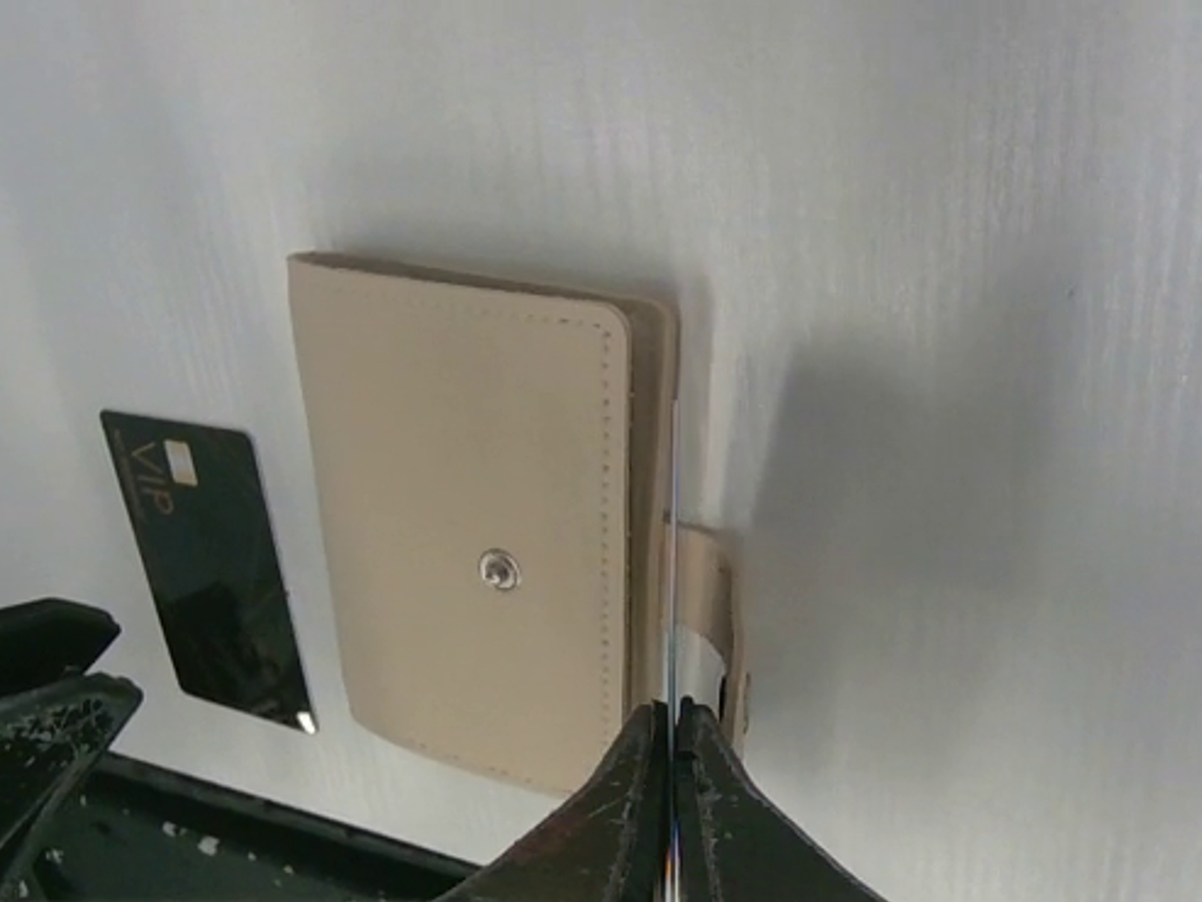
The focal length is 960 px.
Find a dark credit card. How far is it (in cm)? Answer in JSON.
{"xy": [193, 493], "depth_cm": 23.7}
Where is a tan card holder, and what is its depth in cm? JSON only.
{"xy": [491, 415], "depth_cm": 16.7}
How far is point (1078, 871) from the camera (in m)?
0.175
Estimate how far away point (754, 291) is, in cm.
15.5
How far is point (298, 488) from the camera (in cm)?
22.0
